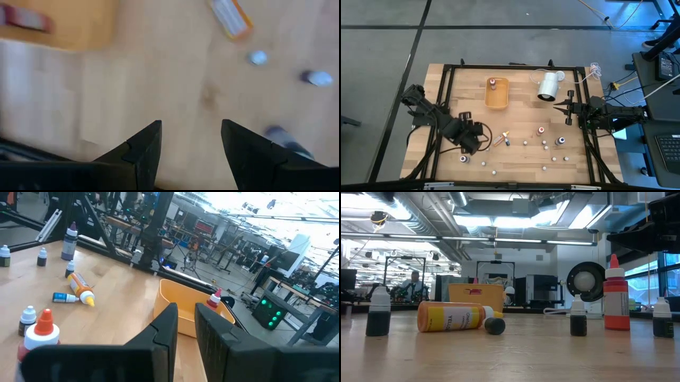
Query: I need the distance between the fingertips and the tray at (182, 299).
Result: approximately 39.5 centimetres
